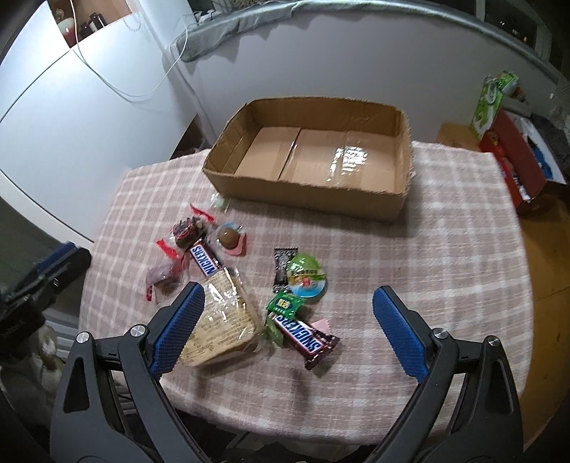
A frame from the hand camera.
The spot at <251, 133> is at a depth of thirty-six centimetres.
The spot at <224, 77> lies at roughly sixty-two centimetres from the camera.
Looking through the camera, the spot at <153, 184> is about thirty-nine centimetres away.
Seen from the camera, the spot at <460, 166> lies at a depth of twenty-six centimetres.
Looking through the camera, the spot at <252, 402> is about eighteen centimetres away.
